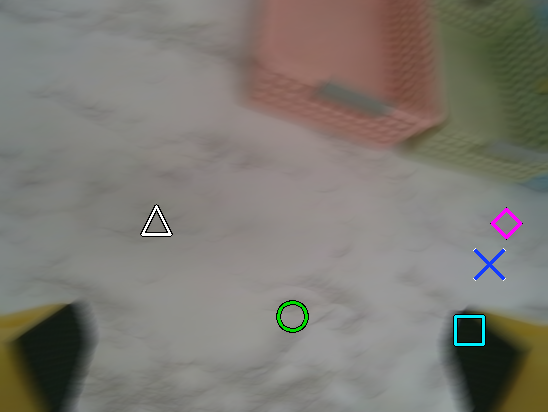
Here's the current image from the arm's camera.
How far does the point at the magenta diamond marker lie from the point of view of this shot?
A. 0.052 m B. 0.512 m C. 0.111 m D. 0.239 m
B
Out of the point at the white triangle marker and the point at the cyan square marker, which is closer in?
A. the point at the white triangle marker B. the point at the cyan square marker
B
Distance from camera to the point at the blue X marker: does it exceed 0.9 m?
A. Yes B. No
B
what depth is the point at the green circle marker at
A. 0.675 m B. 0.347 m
B
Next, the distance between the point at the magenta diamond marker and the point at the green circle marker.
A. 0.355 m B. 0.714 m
A
